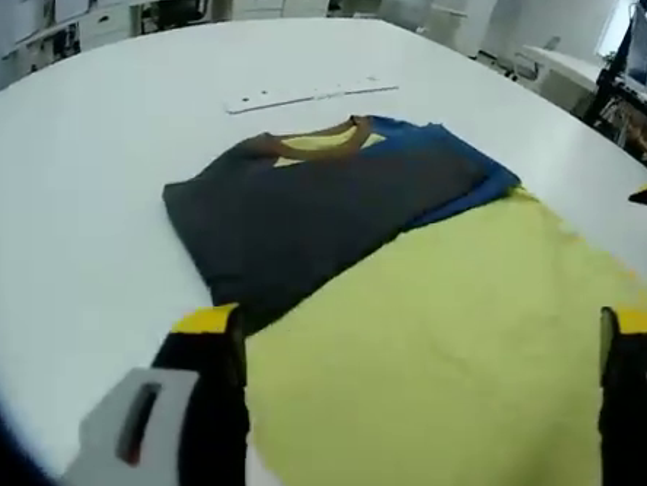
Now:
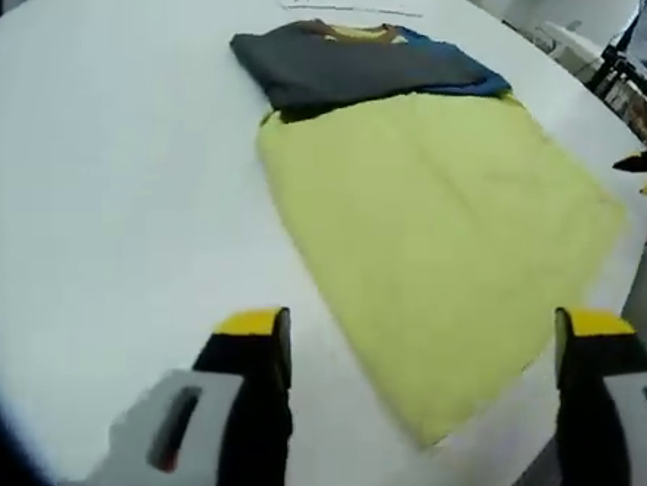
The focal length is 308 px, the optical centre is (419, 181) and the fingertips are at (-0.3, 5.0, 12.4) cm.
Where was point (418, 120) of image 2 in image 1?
[412, 273]
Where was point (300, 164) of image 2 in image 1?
[271, 395]
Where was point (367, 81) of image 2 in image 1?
[341, 238]
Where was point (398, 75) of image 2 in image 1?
[378, 210]
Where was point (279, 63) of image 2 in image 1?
[223, 235]
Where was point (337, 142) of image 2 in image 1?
[312, 347]
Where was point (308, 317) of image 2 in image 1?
out of view
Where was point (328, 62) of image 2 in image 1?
[287, 213]
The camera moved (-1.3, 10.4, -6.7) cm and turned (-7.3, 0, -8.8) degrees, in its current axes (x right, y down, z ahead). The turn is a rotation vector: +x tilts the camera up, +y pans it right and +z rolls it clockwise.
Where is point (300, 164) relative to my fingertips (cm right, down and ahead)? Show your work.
Match in image 1: (271, 395)
Lens distortion: too large to triangulate
Depth ≈ 20.5 cm
Right of the camera ≈ -8.3 cm
Down from the camera ≈ -1.2 cm
From the fingertips = (right, down, depth) − fingertips = (-8.3, -1.2, 20.5) − (-0.3, 5.0, 12.4) = (-8.0, -6.2, 8.1) cm
If I closed now, would that point be between the fingertips? no
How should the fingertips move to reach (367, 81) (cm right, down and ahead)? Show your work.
Match in image 1: (341, 238)
Lens distortion: small
With the camera's turn undone = (341, 238) rotated by (7.3, 0, 8.8) degrees = (337, 186)
Shift in y = 186 − 81 = 105 px
Pixels from centre = 186 − 181 = 5 px
Depth = (focal length × move down − pixels from centre × move ahead) / shift = (308 × 10.4 − 5 × (-6.7)) / 105 = (3203.2 − (-33.5)) / 105 = 3236.7 / 105 = 30.8 cm
Right of the camera ≈ -5.4 cm
Down from the camera ≈ -10.5 cm
From the fingertips = (right, down, depth) − fingertips = (-5.4, -10.5, 30.8) − (-0.3, 5.0, 12.4) = (-5.1, -15.5, 18.4) cm
If I closed now, would that point be between the fingertips? no
